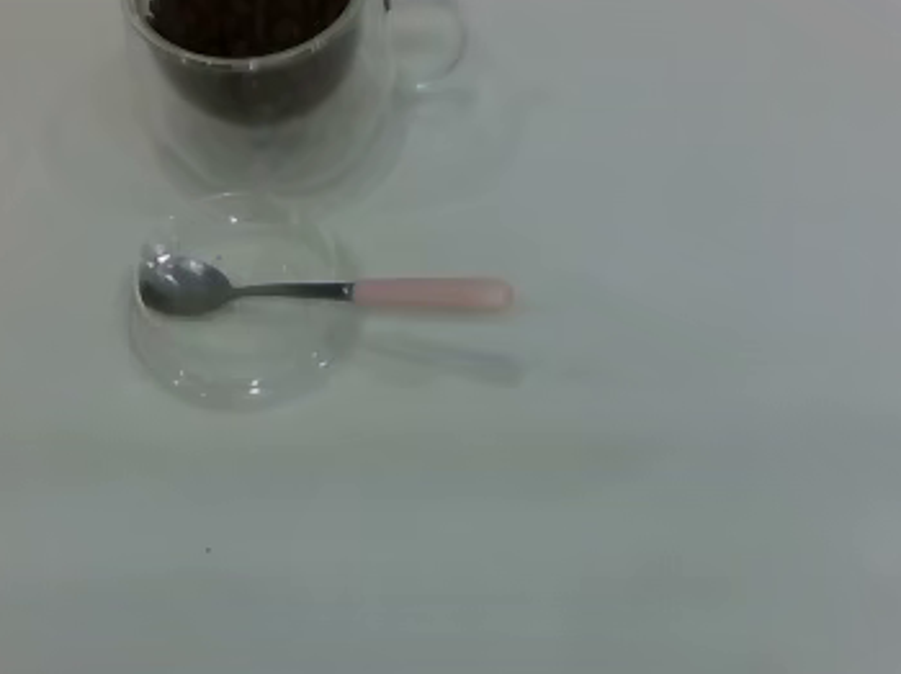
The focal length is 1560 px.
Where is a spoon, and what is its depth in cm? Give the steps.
Pixel: (186, 286)
Edge pixels: (137, 281), (504, 310)
Apparent size = √((504 - 137)² + (310 - 281)²) = 368 px
Real size ≈ 13.5 cm
Distance from the camera = focal length × real size / apparent size = 1560 × 13.5 / 368 = 57.2 cm
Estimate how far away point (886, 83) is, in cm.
61.6
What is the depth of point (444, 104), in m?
0.624
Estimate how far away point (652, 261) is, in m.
0.581
